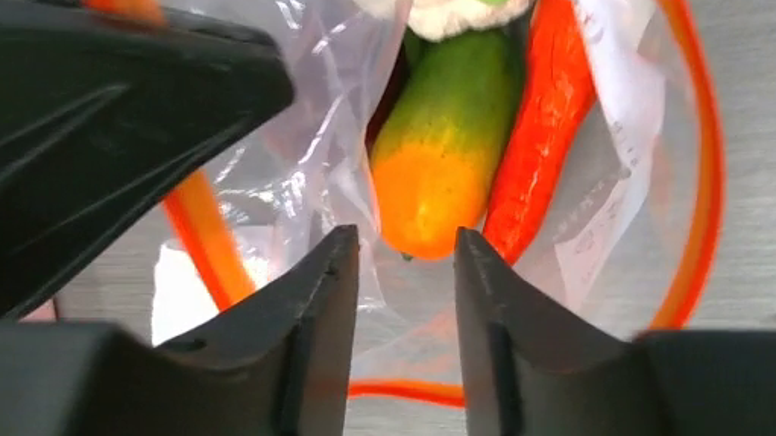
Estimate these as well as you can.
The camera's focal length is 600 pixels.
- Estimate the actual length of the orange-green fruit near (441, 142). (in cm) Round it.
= 10
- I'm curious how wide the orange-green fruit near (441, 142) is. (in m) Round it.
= 0.05
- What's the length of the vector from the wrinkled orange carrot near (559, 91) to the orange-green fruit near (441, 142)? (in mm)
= 54
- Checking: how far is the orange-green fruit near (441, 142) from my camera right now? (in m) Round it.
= 0.26
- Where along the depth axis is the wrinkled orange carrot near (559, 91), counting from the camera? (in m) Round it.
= 0.25
